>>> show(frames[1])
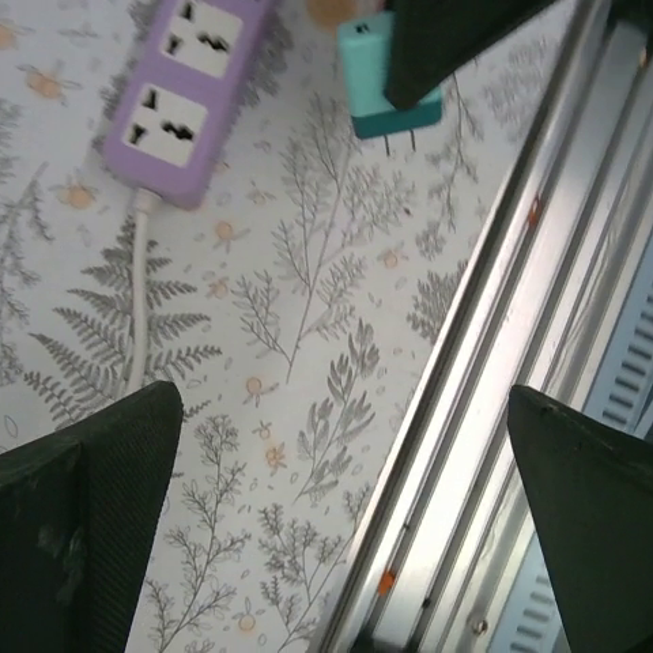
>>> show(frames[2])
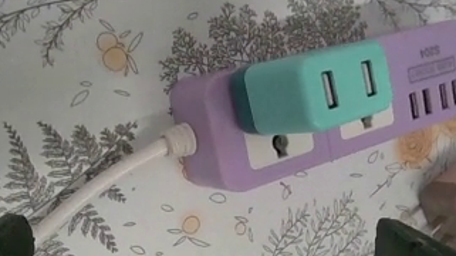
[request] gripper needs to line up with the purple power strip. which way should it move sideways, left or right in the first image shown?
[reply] Left.
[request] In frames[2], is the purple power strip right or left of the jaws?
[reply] Right.
